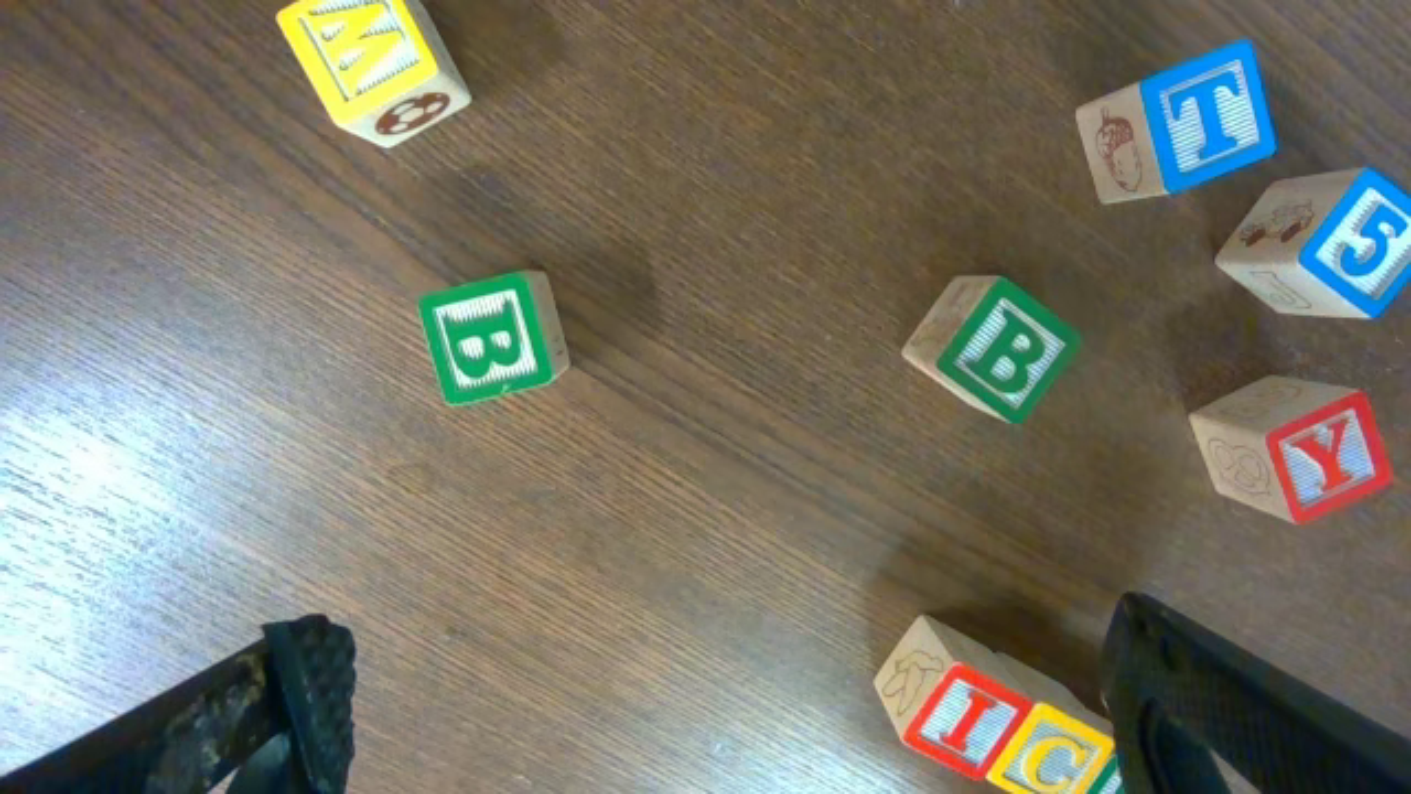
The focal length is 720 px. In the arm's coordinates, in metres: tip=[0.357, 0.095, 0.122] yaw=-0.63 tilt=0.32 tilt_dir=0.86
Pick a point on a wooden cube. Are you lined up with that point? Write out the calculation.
Wooden cube: pixel (1286, 433)
Spot straight below the gripper: (691, 448)
Offset right in the picture: about 0.167 m
Offset up in the picture: about 0.012 m
Picture right, in the arm's axes = (cos(yaw), sin(yaw)) = (cos(-0.63), sin(-0.63)) = (0.808, -0.589)
Picture up, in the arm's axes = (-sin(yaw), cos(yaw)) = (0.589, 0.808)
Move = offset right * picture right + offset up * picture up = 0.167 * (0.808, -0.589) + 0.012 * (0.589, 0.808) = (0.142, -0.089) m
Target = tip + move = (0.357, 0.095) + (0.142, -0.089) = (0.499, 0.006) m
Distance to move = sqrt(0.142^2 + (-0.089)^2) = 0.168 m
Lined up (within 0.02 m)? 0.168 >= 0.02, so no
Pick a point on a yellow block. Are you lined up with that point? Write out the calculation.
Yellow block: pixel (360, 45)
Spot straight below the gripper: (691, 448)
Offset right in the picture: about -0.082 m
Offset up in the picture: about 0.107 m
Picture right, in the arm's axes = (cos(yaw), sin(yaw)) = (cos(-0.63), sin(-0.63)) = (0.808, -0.589)
Picture up, in the arm's axes = (-sin(yaw), cos(yaw)) = (0.589, 0.808)
Move = offset right * picture right + offset up * picture up = -0.082 * (0.808, -0.589) + 0.107 * (0.589, 0.808) = (-0.003, 0.135) m
Target = tip + move = (0.357, 0.095) + (-0.003, 0.135) = (0.354, 0.230) m
Distance to move = sqrt((-0.003)^2 + 0.135^2) = 0.135 m
Lined up (within 0.02 m)? 0.135 >= 0.02, so no
